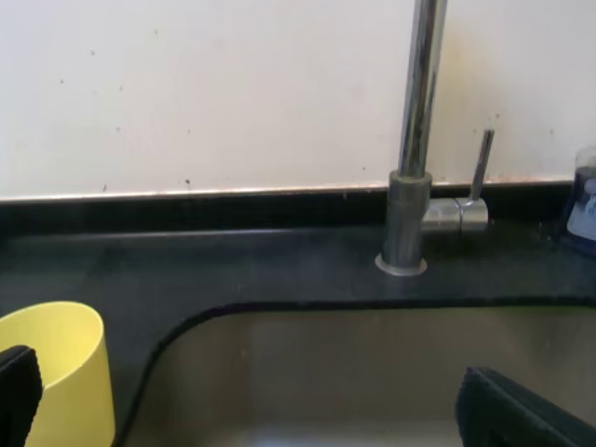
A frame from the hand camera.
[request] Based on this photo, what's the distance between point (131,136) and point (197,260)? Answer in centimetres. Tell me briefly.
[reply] Roughly 16.0 cm in a straight line.
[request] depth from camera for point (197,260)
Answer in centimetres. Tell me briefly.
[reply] About 44.1 cm from the camera.
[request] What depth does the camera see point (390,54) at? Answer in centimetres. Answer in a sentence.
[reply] The camera is 45.0 cm from point (390,54).
